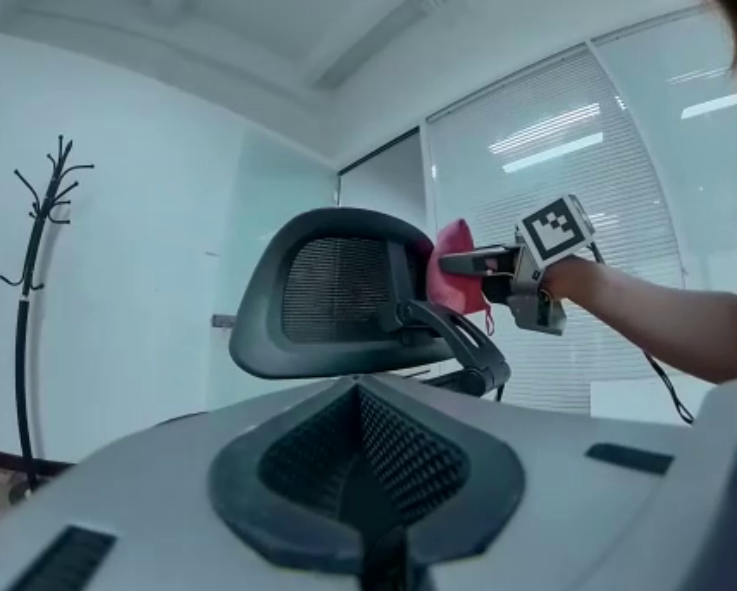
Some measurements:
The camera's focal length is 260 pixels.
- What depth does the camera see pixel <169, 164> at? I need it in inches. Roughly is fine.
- Depth: 47 in.
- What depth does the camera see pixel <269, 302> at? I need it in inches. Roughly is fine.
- Depth: 10 in.
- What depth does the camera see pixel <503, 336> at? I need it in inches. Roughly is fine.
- Depth: 46 in.
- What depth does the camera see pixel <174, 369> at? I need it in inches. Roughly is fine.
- Depth: 50 in.
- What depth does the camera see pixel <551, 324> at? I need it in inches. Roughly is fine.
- Depth: 12 in.
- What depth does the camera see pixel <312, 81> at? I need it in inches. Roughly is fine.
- Depth: 80 in.
